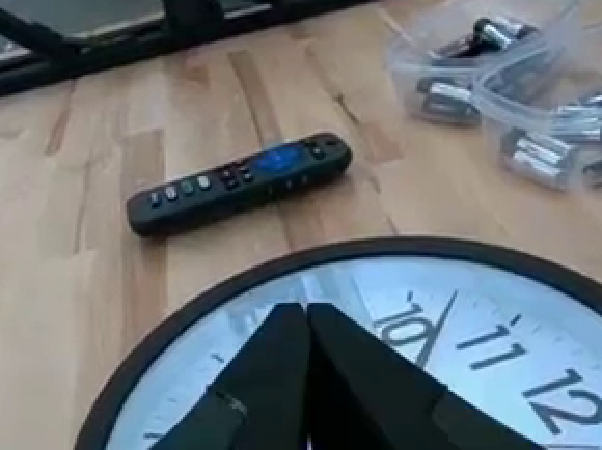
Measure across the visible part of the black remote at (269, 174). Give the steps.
Actual size ≈ 13.8 cm
Edge pixels: (129, 221), (348, 149)
Size in the image = √((348 − 129)² + (221 − 149)²) = 231 px
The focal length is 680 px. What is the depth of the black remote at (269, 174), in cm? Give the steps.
Depth = focal length × actual size / size in the image = 680 × 13.8 / 231 = 40.6 cm
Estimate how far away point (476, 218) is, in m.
0.352
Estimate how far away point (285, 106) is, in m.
0.525
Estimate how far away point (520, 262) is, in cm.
25.5
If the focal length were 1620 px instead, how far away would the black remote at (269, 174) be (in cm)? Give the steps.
Depth = focal length × actual size / size in the image = 1620 × 13.8 / 231 = 96.8 cm
